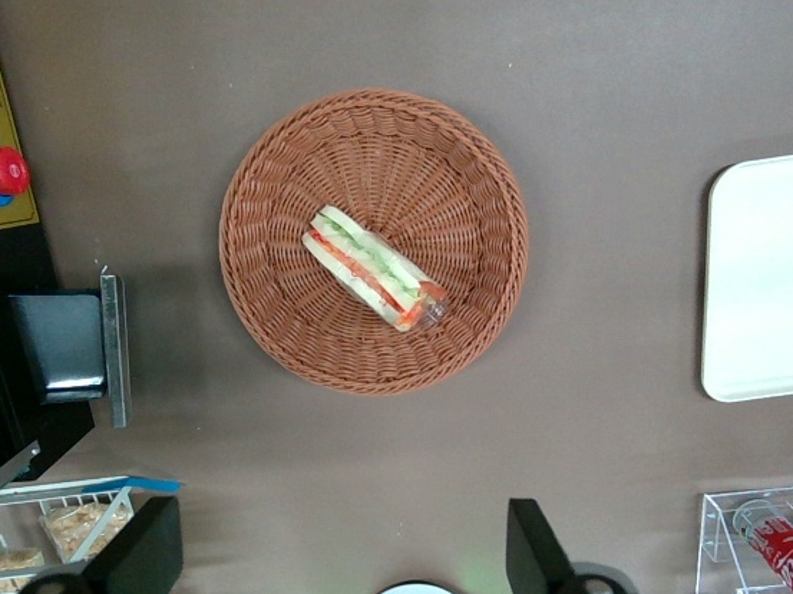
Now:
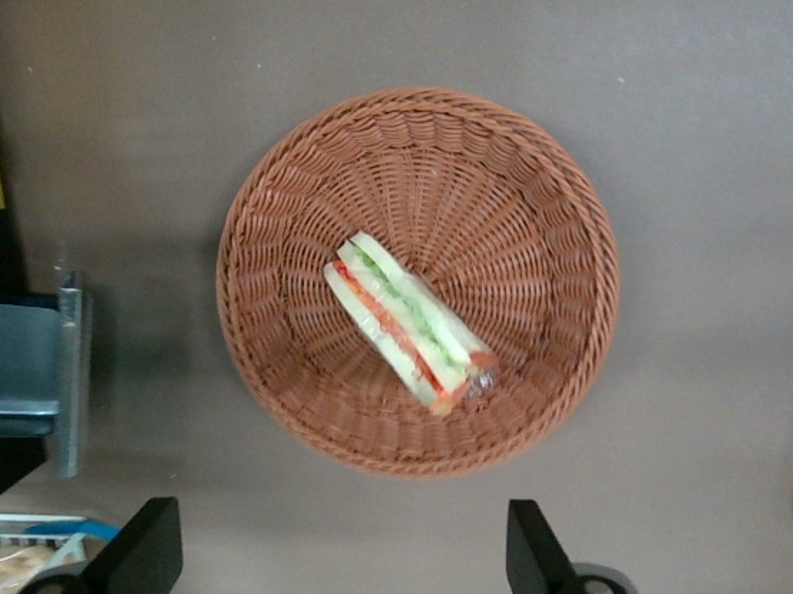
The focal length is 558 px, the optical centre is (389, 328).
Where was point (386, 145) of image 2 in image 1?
[338, 136]
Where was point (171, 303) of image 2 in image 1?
[182, 283]
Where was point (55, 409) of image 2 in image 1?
[103, 378]
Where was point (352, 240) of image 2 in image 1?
[321, 212]
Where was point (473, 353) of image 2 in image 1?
[423, 281]
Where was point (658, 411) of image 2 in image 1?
[578, 319]
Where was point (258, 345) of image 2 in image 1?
[258, 304]
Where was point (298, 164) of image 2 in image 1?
[273, 158]
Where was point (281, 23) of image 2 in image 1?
[244, 50]
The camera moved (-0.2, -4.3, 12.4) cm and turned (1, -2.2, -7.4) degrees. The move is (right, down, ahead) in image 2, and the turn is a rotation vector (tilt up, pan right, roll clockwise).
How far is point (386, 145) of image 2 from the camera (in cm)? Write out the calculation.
Match in image 1: (338, 136)
Lens distortion: small
Corrected for the turn = (338, 136) rotated by (-1, 2.2, 7.4) degrees = (384, 144)
Parallax in x = 384 - 386 = -2 px, too small to triangulate
Depth ≈ 41.3 cm
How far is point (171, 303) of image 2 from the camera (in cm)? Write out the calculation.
Match in image 1: (182, 283)
Lens distortion: small
Corrected for the turn = (182, 283) rotated by (-1, 2.2, 7.4) degrees = (213, 269)
Parallax in x = 213 - 171 = 42 px
Pixels from centre = 213 - 389 = -176 px
Depth = (focal length * move right - pixels from centre * move ahead) / parallax = (558 * (-0.2) - (-176) * 12.4) / 42 = (-111.6 - (-2182.4)) / 42 = 2070.8 / 42 = 49.3 cm
